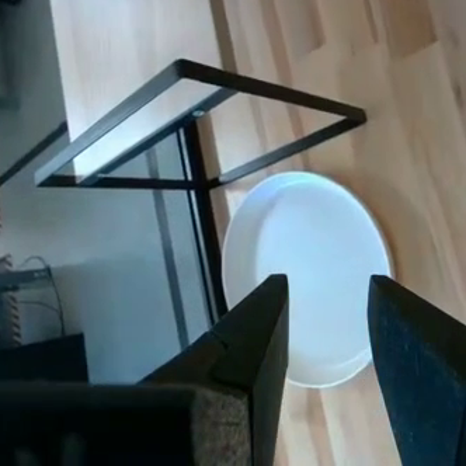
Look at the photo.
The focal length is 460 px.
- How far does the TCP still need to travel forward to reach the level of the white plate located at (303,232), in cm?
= 28.8
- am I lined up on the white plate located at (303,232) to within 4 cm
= Nope
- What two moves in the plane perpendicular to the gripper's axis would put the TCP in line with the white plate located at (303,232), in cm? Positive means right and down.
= [-0.1, 9.9]
